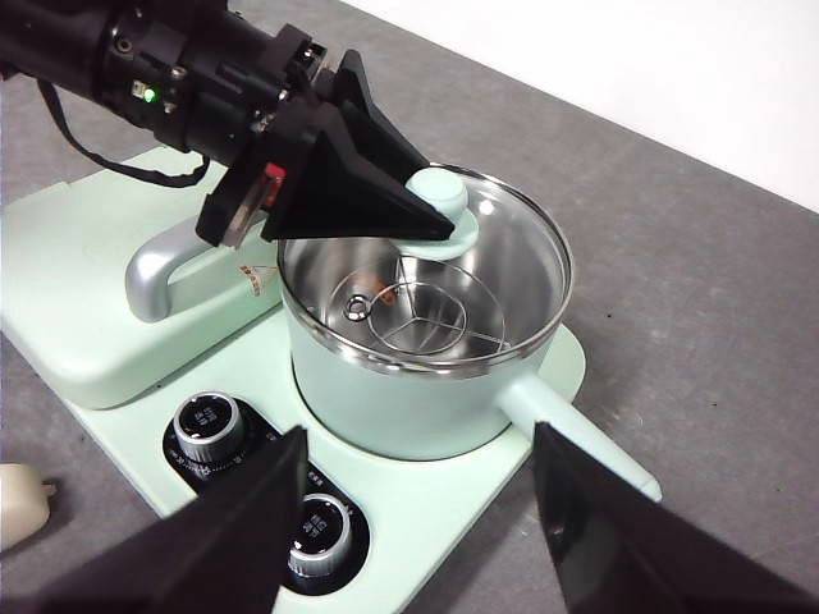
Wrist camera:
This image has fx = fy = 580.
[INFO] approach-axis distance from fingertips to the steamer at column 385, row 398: 13.8 cm
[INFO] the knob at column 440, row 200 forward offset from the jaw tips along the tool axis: 16.6 cm
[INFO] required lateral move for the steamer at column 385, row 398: Left
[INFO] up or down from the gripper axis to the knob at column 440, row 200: Up
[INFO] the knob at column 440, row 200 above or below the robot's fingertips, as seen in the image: Above
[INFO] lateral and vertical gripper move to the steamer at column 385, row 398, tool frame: Left by 1.7 cm / down by 7.0 cm
